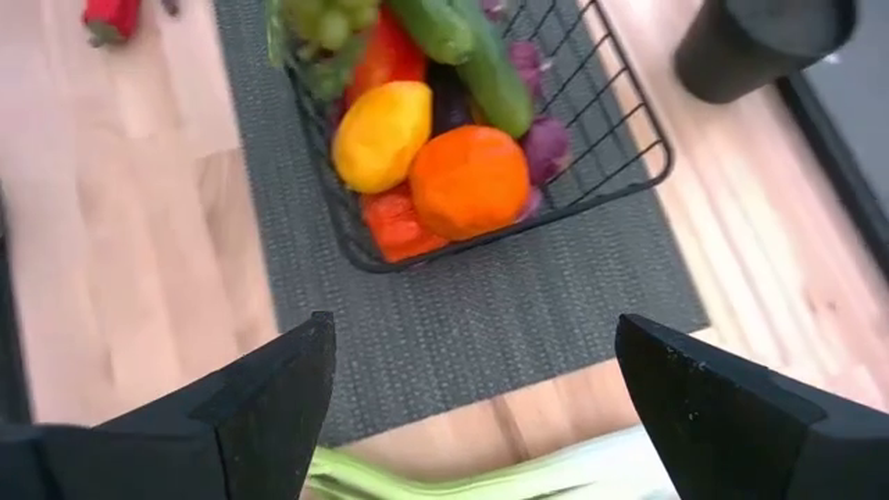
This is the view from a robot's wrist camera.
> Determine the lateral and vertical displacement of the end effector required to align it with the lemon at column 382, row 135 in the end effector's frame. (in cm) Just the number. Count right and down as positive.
[-4.7, -2.7]
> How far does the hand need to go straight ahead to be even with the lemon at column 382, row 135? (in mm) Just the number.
186
